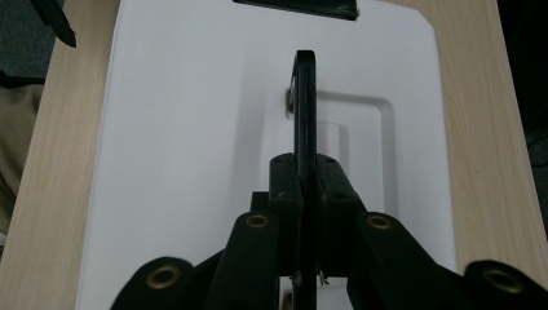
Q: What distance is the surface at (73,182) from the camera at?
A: Approximately 27.6 cm
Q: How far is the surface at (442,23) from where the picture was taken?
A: Approximately 41.7 cm
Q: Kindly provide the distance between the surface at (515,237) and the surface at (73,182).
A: Approximately 51.6 cm
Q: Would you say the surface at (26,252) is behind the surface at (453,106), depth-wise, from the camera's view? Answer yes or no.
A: No
